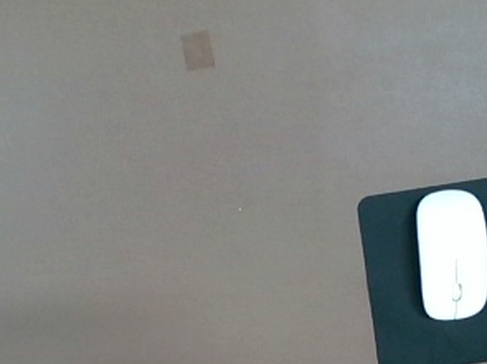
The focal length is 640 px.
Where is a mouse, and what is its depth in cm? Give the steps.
Location: (451, 216)
Edge pixels: (452, 190), (452, 320)
Size in pixels = 320 - 190 = 130 px
Real size: about 11.3 cm
Depth = focal length * real size / size in pixels = 640 * 11.3 / 130 = 55.6 cm
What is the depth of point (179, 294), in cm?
56.3
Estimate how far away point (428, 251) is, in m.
0.548
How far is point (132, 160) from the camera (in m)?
0.545
